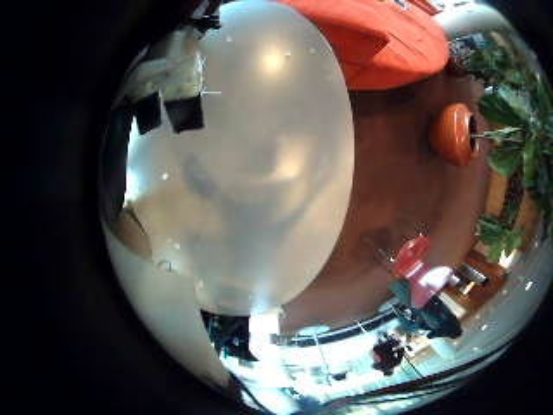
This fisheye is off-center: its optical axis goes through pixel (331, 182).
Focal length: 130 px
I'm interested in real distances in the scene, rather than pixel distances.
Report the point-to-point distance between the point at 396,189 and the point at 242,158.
1.329 meters.

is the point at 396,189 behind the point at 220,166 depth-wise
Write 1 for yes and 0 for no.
1

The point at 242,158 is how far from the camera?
0.157 meters.

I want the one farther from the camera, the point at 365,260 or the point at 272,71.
The point at 365,260.

